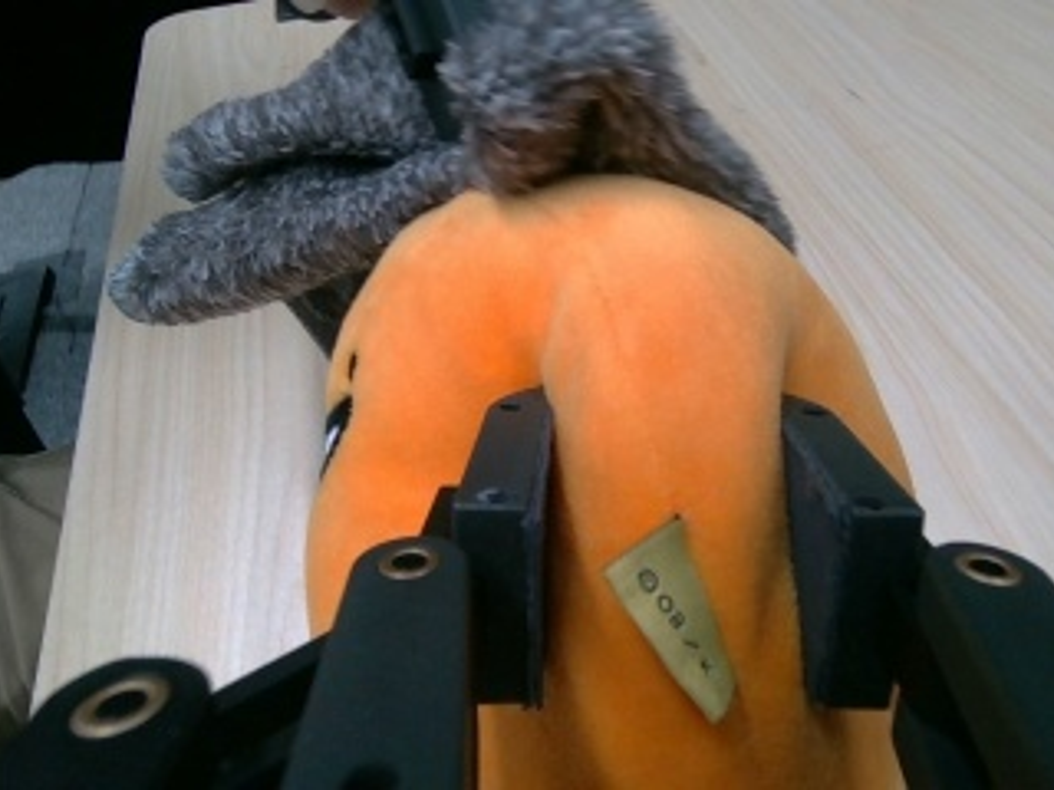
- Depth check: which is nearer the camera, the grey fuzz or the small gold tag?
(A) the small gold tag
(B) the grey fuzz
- A
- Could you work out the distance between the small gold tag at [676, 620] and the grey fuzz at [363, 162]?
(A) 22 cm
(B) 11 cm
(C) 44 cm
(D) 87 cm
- B
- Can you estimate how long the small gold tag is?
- 2 cm
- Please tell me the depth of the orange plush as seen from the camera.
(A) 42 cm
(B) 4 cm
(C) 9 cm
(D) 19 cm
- C
